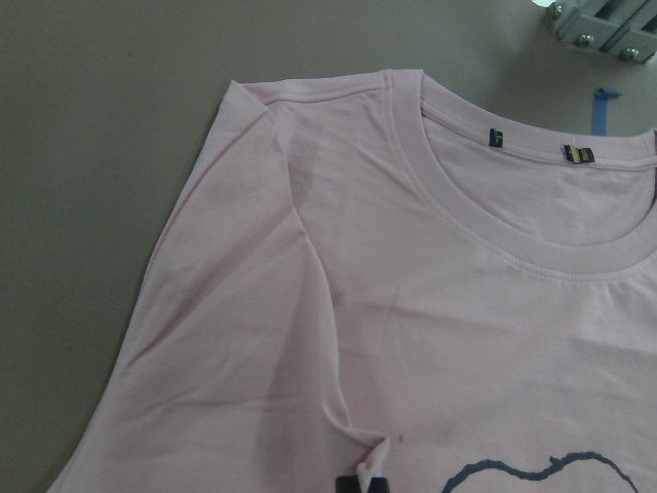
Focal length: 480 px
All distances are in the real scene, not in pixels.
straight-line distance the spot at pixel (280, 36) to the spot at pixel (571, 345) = 0.233 m
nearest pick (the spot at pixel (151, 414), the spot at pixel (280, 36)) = the spot at pixel (151, 414)
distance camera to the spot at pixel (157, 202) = 0.232 m
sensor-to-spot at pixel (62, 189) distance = 0.226 m
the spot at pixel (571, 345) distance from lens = 0.244 m
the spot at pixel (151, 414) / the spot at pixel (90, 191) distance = 0.108 m
